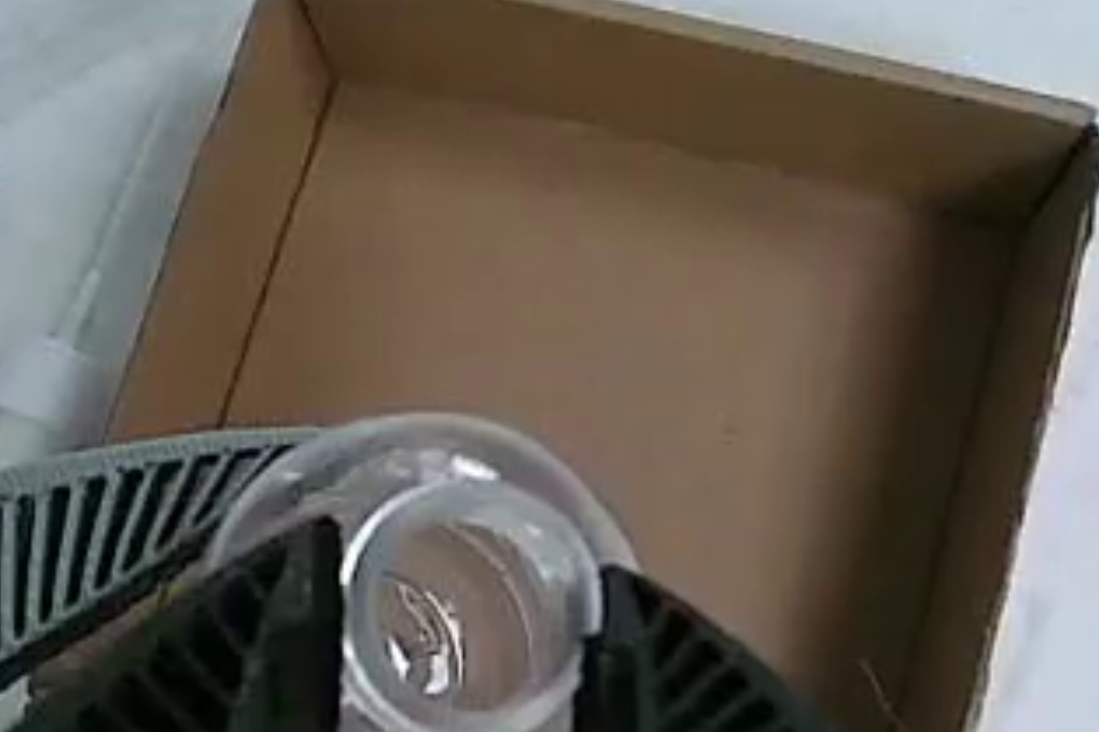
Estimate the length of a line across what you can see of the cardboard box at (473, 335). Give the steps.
Actual size ≈ 16.0 cm
Edges: (165, 263), (1030, 466)
Apparent size = √((1030 - 165)² + (466 - 263)²) = 889 px
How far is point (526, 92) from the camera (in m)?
0.330
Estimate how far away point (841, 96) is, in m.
0.293
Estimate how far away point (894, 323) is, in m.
0.322
